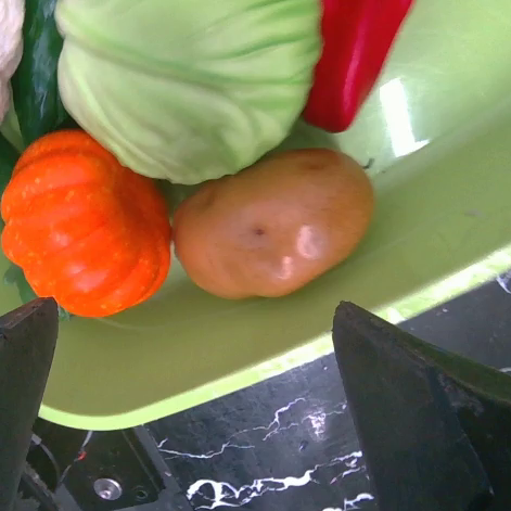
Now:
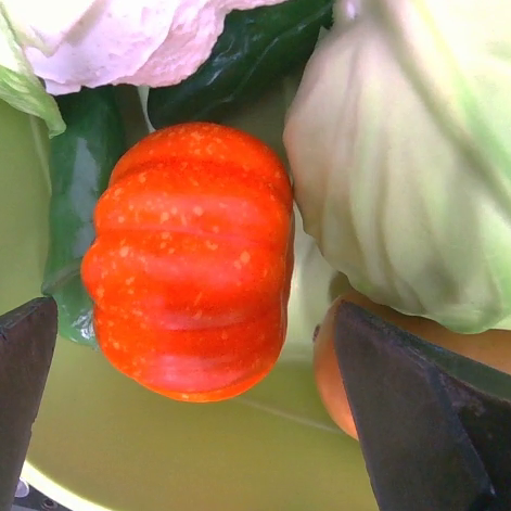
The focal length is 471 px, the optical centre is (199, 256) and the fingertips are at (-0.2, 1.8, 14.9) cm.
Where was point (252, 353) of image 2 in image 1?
[108, 250]
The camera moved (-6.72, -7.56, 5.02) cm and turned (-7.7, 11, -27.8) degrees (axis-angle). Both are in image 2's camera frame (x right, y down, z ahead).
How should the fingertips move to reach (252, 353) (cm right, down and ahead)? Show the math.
In image 1: (108, 250)
Lens distortion: small
With the camera's turn undone = (108, 250) rotated by (7.7, -11, 27.8) degrees = (41, 119)
Shift in y = 119 − 353 = -234 px
Pixels from centre = 119 − 256 = -137 px
Depth = (focal length × move down − pixels from centre × move ahead) / shift = (471 × (-7.56) − (-137) × 5.02) / (-234) = (-3560.76 − (-687.74)) / (-234) = -2873.02 / (-234) = 12.3 cm
Right of the camera = (x − centre x) × depth / focal length = (252 − 199) × 12.3 / 471 = 1.4 cm
Down from the camera = (y − centre y) × depth / focal length = (353 − 256) × 12.3 / 471 = 2.5 cm
Offset = (right, down, depth) − fingertips = (1.4, 2.5, 12.3) − (-0.2, 1.8, 14.9) = (1.6, 0.7, -2.6) cm
Is that point where the fingertips would close? maybe
